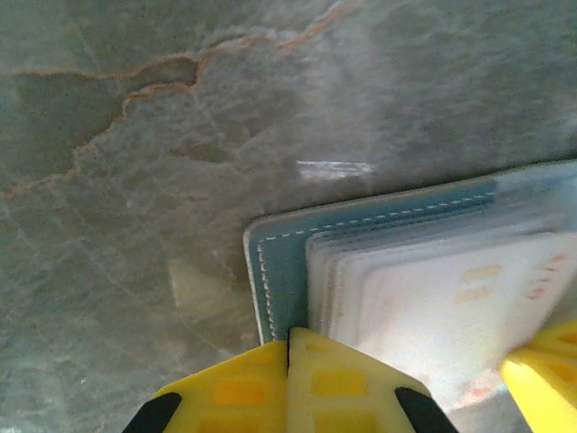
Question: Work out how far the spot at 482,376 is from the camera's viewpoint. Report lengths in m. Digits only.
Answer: 0.115

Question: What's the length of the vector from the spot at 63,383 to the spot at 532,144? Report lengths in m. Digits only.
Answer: 0.129

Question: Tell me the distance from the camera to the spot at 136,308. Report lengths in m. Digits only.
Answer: 0.081

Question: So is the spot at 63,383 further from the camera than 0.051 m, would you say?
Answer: yes

